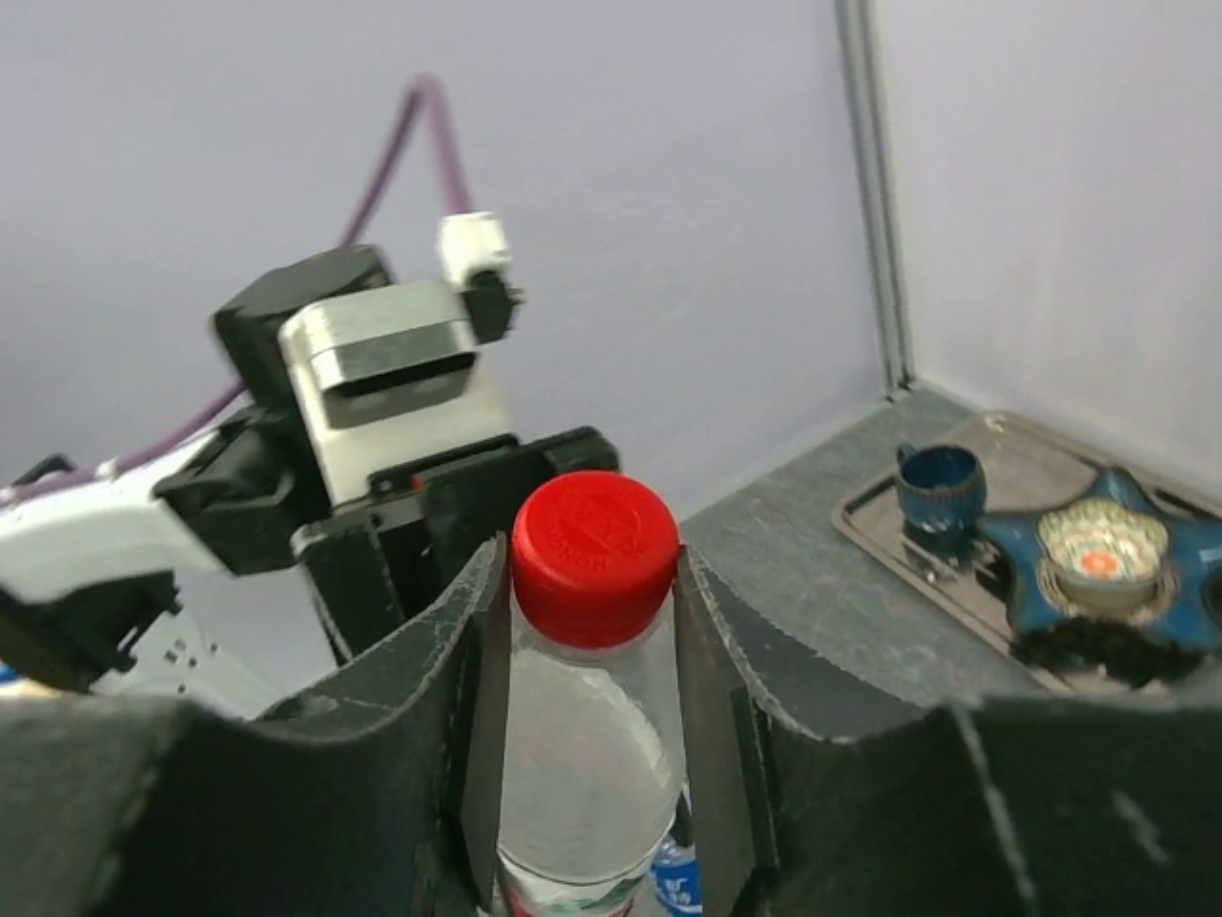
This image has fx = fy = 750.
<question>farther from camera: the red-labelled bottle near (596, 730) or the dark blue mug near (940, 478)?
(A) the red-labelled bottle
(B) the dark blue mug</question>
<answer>B</answer>
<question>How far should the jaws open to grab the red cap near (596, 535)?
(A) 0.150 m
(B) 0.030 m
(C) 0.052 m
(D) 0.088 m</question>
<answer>B</answer>
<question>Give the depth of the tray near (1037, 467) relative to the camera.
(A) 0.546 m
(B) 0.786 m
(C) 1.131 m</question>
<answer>B</answer>
